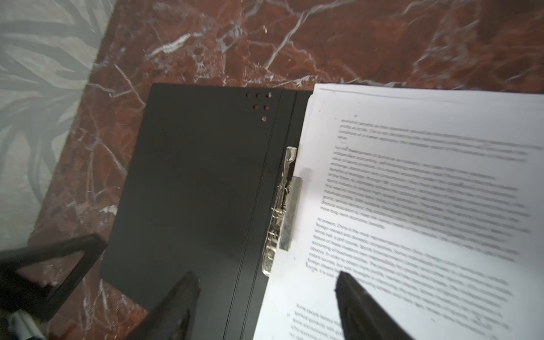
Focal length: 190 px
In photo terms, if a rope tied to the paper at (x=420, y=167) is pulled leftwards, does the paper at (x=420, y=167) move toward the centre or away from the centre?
toward the centre
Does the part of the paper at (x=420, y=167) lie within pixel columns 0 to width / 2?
no
